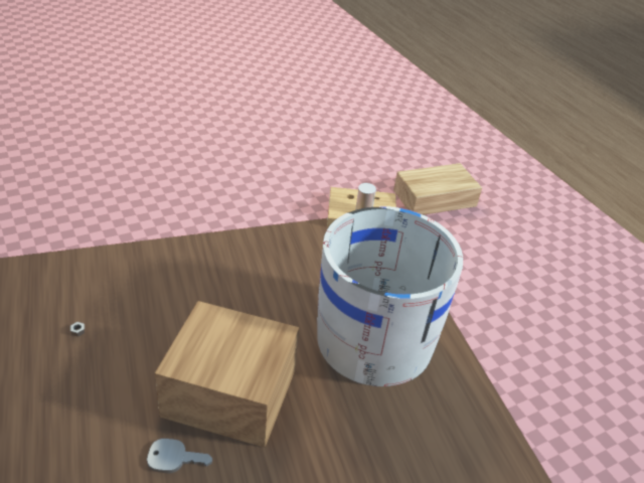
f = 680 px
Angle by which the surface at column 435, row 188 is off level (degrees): 1
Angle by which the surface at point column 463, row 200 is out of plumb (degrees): 0
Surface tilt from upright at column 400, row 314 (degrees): 1
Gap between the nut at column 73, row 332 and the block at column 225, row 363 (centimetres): 8.8
